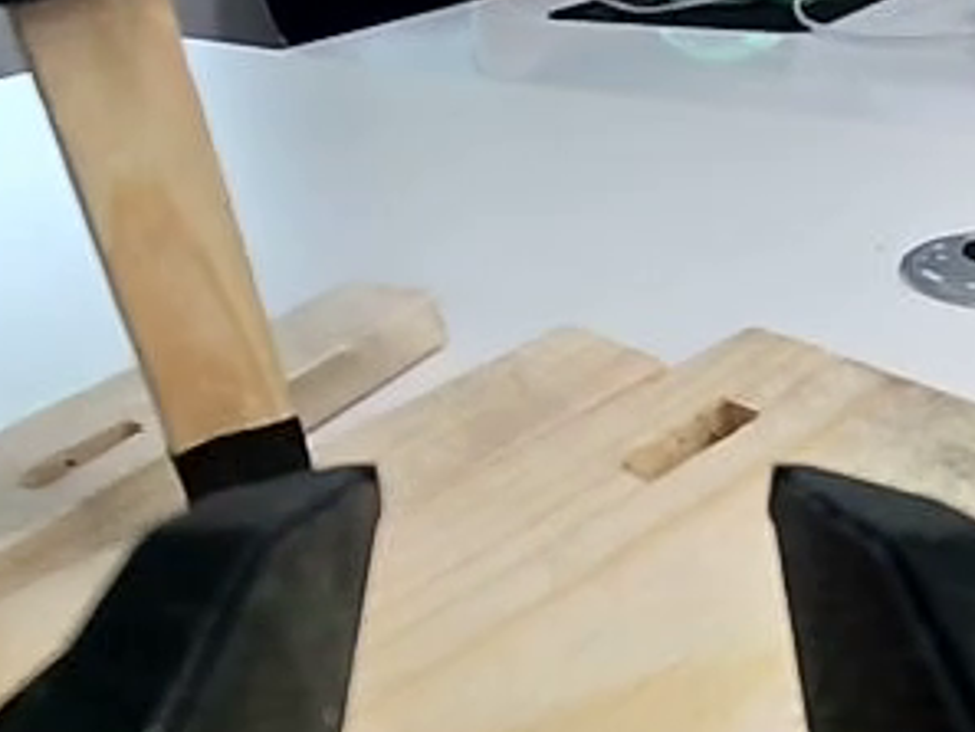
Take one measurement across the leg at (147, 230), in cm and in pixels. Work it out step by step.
Physical size ~ 2.4 cm
Edge pixels: (101, 247), (227, 201)
Apparent size = sqrt((227 - 101)**2 + (247 - 201)**2) = 134 px
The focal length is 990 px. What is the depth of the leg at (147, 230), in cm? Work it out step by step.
Distance = focal length * physical size / apparent size = 990 * 2.4 / 134 = 17.7 cm
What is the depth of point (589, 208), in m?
0.409
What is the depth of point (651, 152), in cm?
46.8
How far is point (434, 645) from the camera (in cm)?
17.2
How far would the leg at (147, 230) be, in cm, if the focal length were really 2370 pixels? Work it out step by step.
Distance = focal length * physical size / apparent size = 2370 * 2.4 / 134 = 42.4 cm
